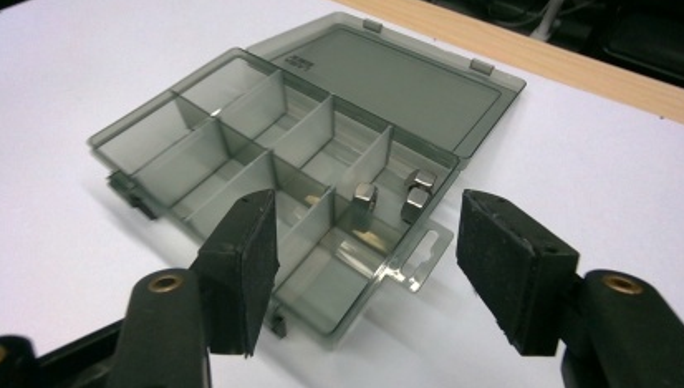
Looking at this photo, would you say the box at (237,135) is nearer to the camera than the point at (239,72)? yep
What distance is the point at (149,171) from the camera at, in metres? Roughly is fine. 0.21 metres
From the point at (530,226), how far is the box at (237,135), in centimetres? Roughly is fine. 19 centimetres
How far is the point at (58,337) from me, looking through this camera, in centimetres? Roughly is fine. 19 centimetres
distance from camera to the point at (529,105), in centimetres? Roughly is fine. 30 centimetres
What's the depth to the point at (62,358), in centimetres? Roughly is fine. 6 centimetres
